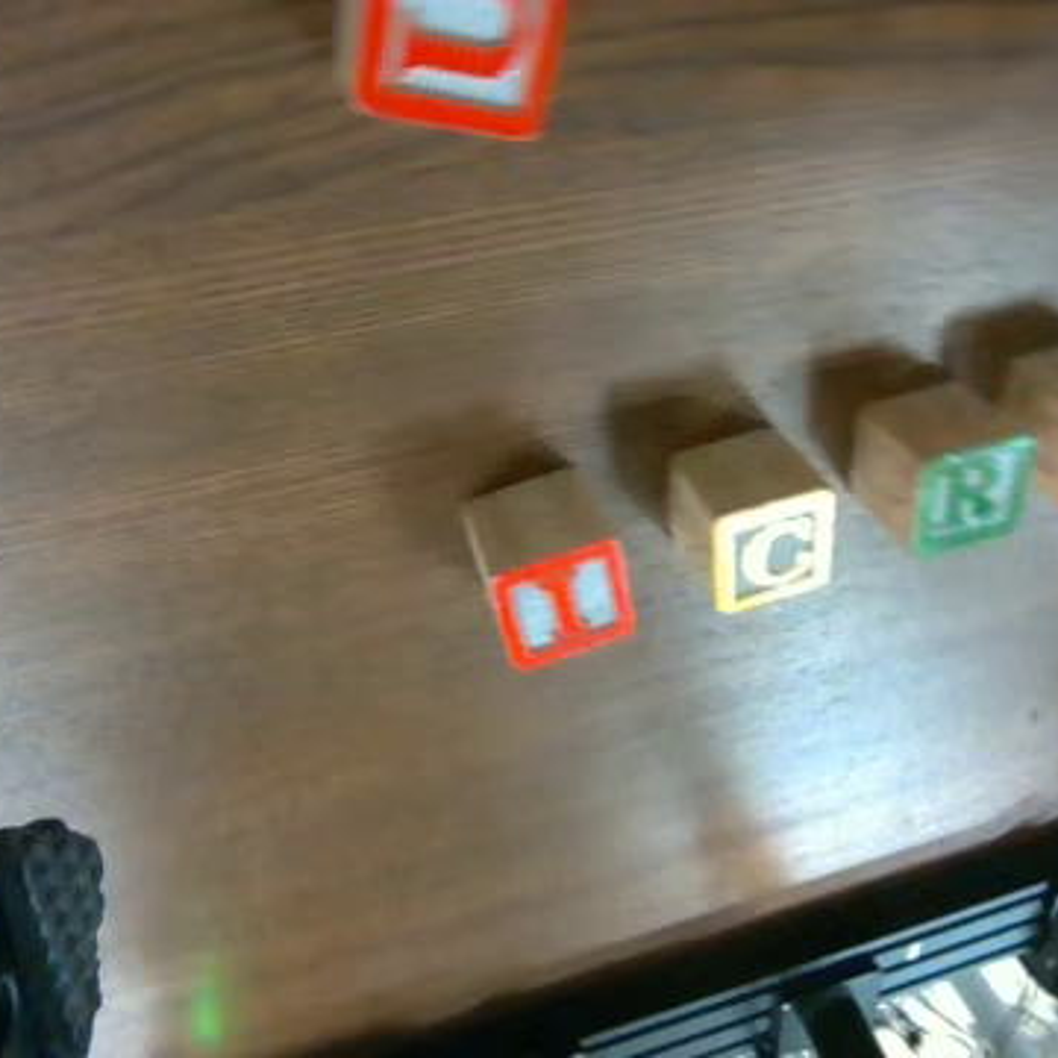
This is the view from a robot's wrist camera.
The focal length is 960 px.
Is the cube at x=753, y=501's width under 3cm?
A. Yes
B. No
B
